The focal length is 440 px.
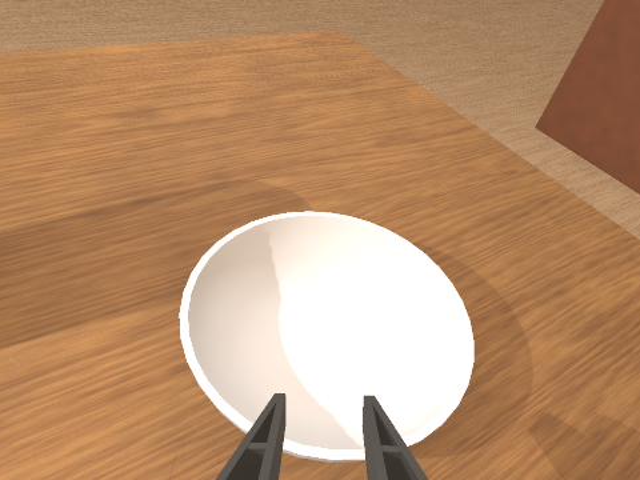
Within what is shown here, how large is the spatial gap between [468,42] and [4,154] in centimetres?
275.0

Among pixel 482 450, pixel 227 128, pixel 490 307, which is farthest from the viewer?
pixel 227 128

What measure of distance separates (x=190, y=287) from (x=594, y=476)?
178 mm

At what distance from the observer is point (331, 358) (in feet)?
0.633

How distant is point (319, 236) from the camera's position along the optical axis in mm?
220

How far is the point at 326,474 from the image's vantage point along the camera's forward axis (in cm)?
16.2

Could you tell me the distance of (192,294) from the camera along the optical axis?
0.567 feet

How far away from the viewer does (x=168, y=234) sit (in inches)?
9.33

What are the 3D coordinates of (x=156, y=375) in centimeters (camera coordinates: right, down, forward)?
(-6.7, 5.5, 18.0)

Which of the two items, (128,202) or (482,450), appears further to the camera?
(128,202)

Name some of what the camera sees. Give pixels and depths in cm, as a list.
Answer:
- bowl (326, 331): 20.2 cm

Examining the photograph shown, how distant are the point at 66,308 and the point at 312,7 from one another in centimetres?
277.3

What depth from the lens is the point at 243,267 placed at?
205 millimetres

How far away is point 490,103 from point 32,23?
6.624 feet

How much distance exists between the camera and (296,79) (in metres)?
0.395

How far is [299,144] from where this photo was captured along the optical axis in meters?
0.319

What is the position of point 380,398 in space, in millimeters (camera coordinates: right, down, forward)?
(25, 65, 181)

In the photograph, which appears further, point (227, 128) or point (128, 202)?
point (227, 128)
